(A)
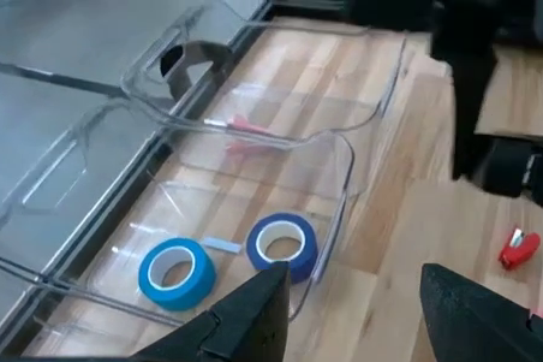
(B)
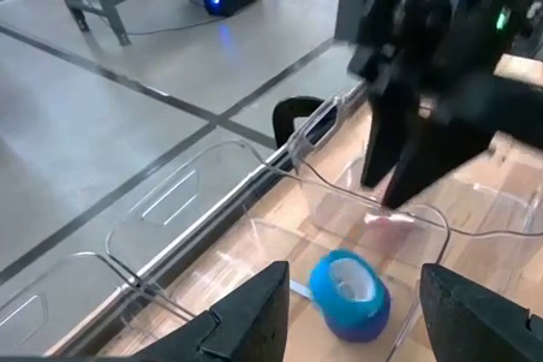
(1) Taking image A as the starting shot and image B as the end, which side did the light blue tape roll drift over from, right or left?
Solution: left
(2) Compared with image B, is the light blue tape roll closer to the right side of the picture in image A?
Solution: no
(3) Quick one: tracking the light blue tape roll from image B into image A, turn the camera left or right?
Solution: left
